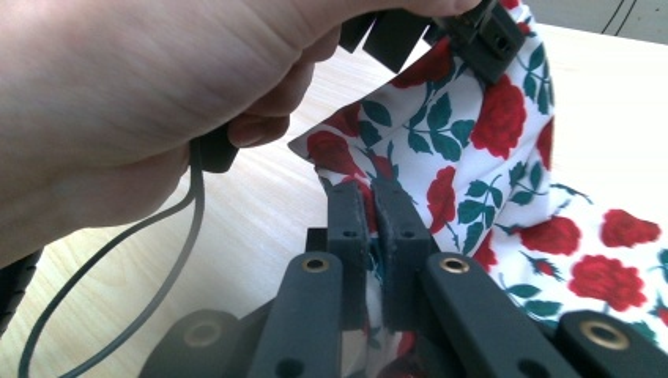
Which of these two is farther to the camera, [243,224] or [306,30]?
[243,224]

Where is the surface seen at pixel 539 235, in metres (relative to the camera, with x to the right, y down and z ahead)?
(0.122, 0.028, 0.202)

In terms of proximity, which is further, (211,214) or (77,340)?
(211,214)

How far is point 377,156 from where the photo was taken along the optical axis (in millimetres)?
138

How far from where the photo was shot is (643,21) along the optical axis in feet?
3.557

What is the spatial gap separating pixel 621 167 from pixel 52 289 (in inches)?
15.85

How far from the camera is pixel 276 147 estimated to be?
30.0 centimetres

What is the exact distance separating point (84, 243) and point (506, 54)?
0.889 feet

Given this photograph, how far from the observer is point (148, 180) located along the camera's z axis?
3.78 inches

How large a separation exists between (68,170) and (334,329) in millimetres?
74

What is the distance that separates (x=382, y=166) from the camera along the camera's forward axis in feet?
0.447

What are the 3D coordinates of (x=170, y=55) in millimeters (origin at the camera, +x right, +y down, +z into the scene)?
(-33, -27, 68)

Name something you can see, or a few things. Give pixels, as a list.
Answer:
- dark cable [185,260]

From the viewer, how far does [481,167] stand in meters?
0.156

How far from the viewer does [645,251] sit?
0.190 meters

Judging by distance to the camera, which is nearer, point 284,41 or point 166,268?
point 284,41

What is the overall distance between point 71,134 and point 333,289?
0.064 m

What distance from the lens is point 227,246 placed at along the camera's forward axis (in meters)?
0.227
